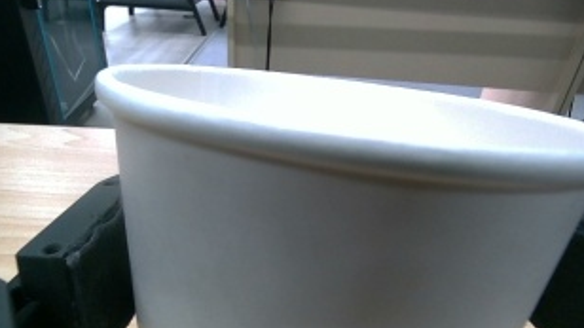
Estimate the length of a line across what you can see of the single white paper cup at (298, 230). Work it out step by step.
Physical span ≈ 6.8 cm
Edges: (127, 230), (573, 230)
Span in the image = 573 − 127 = 446 px
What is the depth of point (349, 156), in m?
0.045
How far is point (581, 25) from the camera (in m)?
1.332
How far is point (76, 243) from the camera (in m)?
0.067
